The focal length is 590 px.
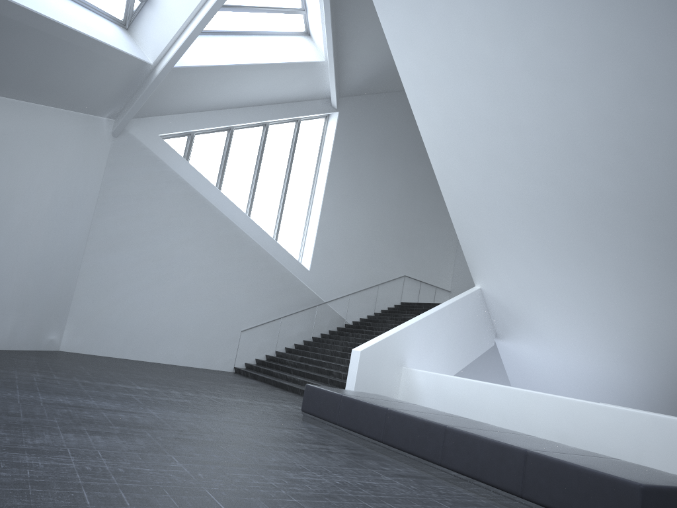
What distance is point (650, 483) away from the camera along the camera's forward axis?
468cm

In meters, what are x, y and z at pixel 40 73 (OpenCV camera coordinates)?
(-5.63, -3.42, 11.08)

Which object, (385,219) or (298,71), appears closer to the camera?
(298,71)

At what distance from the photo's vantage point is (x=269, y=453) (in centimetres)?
612

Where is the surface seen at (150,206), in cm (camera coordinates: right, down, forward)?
(-513, -131, 1598)

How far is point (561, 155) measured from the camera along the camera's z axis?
10725 mm

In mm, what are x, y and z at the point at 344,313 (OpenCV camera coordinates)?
(229, 2162, 21421)

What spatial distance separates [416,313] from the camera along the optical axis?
20.9 m

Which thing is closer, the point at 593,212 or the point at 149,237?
the point at 593,212

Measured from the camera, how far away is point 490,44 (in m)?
10.4

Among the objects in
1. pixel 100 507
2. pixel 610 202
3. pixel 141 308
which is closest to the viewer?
pixel 100 507

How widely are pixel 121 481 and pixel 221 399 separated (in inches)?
240

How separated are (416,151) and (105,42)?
14.9 m

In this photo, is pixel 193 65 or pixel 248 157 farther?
pixel 248 157

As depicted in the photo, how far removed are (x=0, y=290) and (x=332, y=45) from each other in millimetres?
10622

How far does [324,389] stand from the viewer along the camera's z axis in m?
8.97

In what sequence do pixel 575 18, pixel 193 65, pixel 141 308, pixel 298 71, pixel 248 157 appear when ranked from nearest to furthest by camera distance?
1. pixel 575 18
2. pixel 193 65
3. pixel 141 308
4. pixel 298 71
5. pixel 248 157

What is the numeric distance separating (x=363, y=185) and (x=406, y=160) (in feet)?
9.43

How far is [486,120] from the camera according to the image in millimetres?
11864

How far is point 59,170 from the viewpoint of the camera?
1300 cm

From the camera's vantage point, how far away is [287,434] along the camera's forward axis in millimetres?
7628

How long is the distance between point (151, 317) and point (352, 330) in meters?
7.03

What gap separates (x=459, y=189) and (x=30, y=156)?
31.5ft
